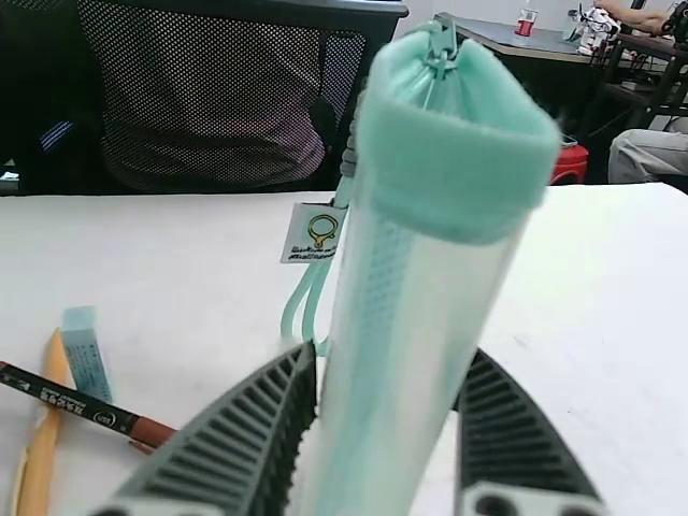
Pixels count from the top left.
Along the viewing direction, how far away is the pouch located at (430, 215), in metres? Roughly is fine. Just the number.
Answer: 0.08
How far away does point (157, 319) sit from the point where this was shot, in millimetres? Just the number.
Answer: 338
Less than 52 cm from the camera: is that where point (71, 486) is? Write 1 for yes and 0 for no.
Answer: 1
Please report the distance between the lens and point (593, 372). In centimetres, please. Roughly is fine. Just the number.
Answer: 32
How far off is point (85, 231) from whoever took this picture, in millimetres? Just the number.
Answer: 423
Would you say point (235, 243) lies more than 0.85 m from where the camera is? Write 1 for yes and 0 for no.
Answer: 0
